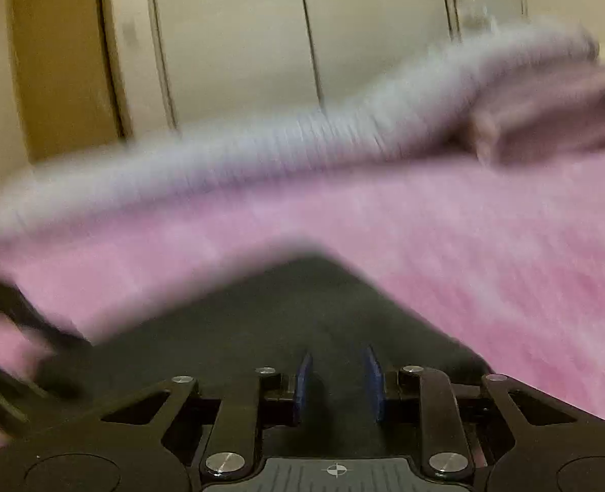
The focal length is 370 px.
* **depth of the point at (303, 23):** 72 in
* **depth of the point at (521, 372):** 9 in
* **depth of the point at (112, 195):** 31 in
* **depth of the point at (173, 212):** 31 in
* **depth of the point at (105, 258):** 25 in
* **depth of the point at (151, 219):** 31 in
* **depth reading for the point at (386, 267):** 17 in
